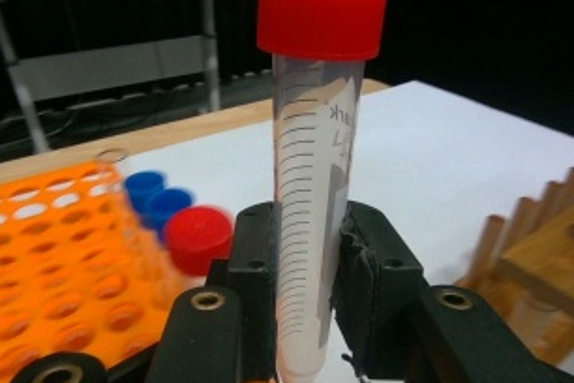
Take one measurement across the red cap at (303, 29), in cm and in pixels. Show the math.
Actual size ~ 1.9 cm
Endpoints: (259, 29), (379, 29)
Size in the image = 379 - 259 = 120 px
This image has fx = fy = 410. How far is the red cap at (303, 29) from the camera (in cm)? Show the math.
Distance = focal length * actual size / size in the image = 410 * 1.9 / 120 = 6.5 cm
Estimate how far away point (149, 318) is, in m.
0.185
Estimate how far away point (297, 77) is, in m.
0.066
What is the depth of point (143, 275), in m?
0.206
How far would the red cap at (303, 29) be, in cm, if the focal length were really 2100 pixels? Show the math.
Distance = focal length * actual size / size in the image = 2100 * 1.9 / 120 = 33.2 cm
